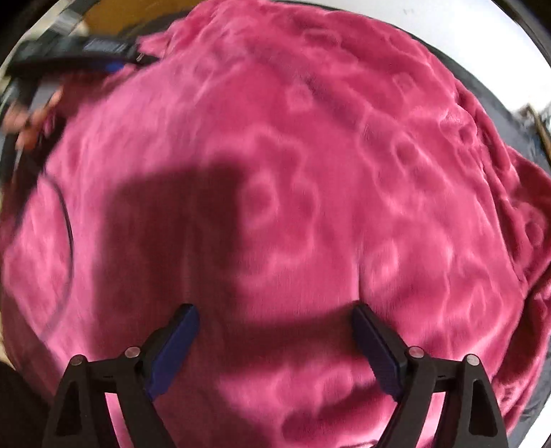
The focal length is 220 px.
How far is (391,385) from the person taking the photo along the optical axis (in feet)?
0.19

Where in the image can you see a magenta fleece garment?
(307, 173)

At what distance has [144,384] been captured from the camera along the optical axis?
52mm

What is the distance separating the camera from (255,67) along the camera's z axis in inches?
5.83

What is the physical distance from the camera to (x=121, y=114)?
15.6cm

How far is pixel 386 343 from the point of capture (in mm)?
73

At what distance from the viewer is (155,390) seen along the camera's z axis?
0.06 metres

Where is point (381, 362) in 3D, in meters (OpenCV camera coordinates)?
(0.045, 0.056, 0.071)

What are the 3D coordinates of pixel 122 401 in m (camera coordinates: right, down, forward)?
(-0.047, 0.053, 0.038)

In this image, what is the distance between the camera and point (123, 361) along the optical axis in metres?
0.06

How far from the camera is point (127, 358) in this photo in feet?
0.20

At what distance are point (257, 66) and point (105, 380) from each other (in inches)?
8.51
